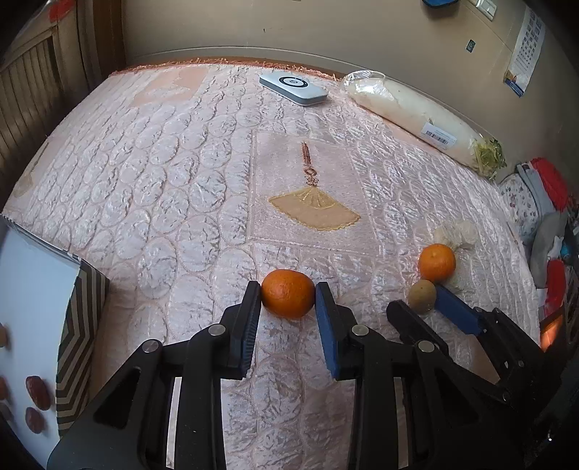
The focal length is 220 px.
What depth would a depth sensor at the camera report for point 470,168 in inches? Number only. 11.5
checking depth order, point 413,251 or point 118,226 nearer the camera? point 118,226
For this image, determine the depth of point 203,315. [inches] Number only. 4.9
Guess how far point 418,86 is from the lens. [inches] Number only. 19.8
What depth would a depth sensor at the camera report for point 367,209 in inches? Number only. 7.6
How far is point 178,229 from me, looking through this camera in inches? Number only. 5.9
